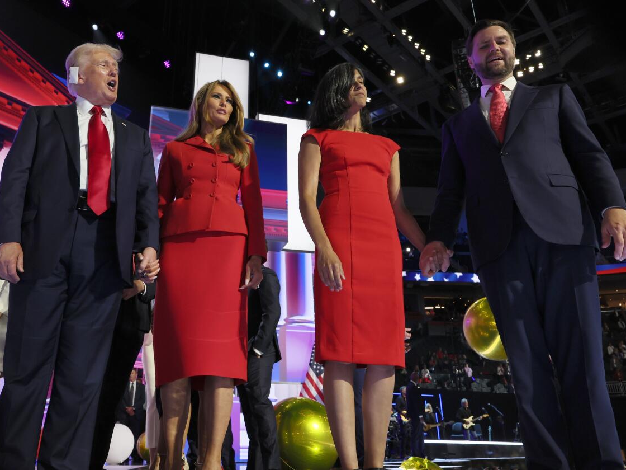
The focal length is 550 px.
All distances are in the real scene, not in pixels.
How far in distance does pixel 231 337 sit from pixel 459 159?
1308 mm

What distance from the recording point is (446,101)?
13.7 metres

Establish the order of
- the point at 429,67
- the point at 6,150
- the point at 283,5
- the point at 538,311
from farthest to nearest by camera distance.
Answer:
the point at 429,67, the point at 283,5, the point at 6,150, the point at 538,311

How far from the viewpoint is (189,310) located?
2410 mm

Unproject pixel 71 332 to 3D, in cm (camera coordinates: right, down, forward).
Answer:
(-94, 38, 213)

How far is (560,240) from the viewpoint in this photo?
1984mm

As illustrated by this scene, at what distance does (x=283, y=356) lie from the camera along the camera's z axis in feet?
22.8

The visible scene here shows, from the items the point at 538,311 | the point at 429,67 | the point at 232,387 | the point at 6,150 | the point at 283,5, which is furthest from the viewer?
the point at 429,67

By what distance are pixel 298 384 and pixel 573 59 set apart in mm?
9821

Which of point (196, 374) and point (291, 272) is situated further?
point (291, 272)

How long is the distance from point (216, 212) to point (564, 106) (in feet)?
5.19

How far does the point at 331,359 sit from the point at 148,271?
0.85 m

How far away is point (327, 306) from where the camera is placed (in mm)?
2357

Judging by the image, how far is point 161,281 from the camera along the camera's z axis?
2.48 meters

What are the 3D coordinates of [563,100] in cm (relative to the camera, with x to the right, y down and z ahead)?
(105, -56, 228)

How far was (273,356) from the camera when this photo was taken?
4102 mm

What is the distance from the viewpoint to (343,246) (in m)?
2.43

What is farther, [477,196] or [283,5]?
[283,5]

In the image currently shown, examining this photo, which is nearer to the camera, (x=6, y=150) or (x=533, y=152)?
(x=533, y=152)

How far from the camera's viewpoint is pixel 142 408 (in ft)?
27.2

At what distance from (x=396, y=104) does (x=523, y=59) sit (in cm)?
355

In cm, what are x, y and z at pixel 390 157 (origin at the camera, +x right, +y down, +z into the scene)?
(39, -39, 273)

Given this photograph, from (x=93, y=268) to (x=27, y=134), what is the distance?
2.10ft
